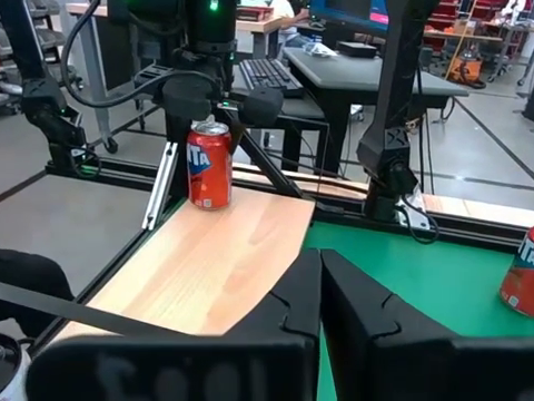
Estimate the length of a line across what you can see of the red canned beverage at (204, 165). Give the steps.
Physical size: about 6.2 cm
Endpoints: (188, 165), (231, 165)
Size in the image = 231 - 188 = 43 px
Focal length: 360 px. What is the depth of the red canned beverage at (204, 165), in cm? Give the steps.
Distance from the camera = focal length * physical size / size in the image = 360 * 6.2 / 43 = 51.9 cm
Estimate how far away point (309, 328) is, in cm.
6.2
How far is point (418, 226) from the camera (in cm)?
61.7
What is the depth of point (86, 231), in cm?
186.0
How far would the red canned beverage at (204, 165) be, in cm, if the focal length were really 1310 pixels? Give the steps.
Distance from the camera = focal length * physical size / size in the image = 1310 * 6.2 / 43 = 188.9 cm
